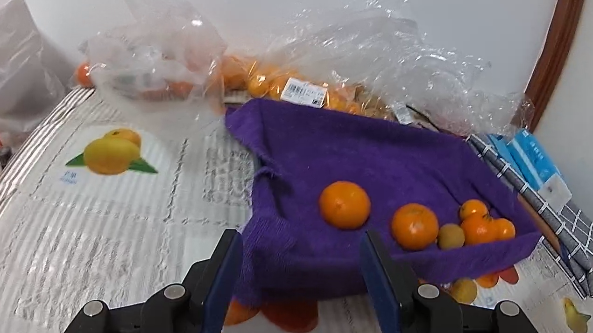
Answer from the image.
Would the round orange at (343, 202) be too wide for fingers opened to 20 mm? -> Yes.
With the yellow-green fruit at (104, 156) as reference, answer right or left: where is the purple towel at (296, 255) in the image? -> Right.
Which 3D move takes the purple towel at (296, 255) to the round orange at (343, 202), stated as camera left/right, up/down and forward/back distances? -> 35 mm right, 22 mm up, 60 mm forward.
Is the purple towel at (296, 255) down or up from the yellow-green fruit at (104, 156), going by the image? -> Down.
